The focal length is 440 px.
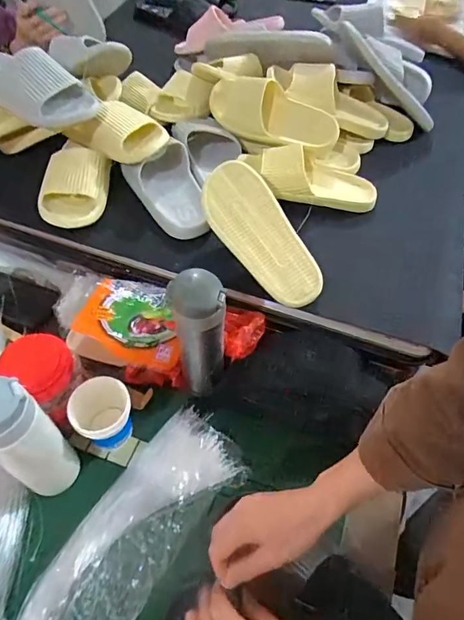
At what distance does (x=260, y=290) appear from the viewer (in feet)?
2.161

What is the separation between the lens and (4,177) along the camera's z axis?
0.835m

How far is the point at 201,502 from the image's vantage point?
58.5 cm

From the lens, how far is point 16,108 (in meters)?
0.744

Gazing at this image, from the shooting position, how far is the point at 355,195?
2.539 ft

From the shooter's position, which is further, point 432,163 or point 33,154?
point 432,163

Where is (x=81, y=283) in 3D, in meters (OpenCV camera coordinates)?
(-0.245, -0.046, 0.727)

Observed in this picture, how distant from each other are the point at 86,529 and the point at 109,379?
7.12 inches

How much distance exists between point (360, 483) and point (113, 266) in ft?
1.655

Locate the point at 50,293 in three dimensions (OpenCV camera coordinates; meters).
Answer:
(-0.312, -0.030, 0.774)

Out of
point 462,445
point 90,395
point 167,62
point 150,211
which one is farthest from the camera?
point 167,62

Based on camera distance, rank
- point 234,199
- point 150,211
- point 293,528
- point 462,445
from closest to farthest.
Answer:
point 462,445, point 293,528, point 234,199, point 150,211

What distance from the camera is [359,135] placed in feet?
2.804

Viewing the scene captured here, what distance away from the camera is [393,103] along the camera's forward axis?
36.83 inches

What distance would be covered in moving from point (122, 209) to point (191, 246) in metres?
0.161

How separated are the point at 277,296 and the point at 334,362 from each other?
4.92 inches

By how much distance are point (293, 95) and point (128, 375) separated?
59.7cm

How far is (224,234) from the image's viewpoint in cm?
65.8

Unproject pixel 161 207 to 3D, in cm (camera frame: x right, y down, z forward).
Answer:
(-12.0, -17.7, 74.8)

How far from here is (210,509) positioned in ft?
1.909

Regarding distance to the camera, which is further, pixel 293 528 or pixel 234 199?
pixel 234 199

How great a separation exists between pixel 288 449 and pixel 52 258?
20.14 inches

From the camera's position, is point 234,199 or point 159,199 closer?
point 234,199
